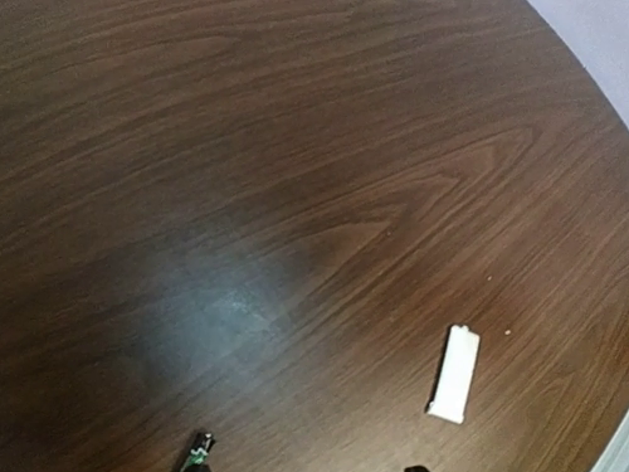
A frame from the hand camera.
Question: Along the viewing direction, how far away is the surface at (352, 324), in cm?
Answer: 25.1 centimeters.

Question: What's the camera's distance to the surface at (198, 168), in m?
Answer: 0.259 meters.

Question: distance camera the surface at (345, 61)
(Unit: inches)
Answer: 13.2 inches.

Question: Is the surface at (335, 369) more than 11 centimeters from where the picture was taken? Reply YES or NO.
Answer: YES.

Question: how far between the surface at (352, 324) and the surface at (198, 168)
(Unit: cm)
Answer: 13.7 centimeters.

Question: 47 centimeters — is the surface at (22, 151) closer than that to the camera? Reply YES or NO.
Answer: YES.

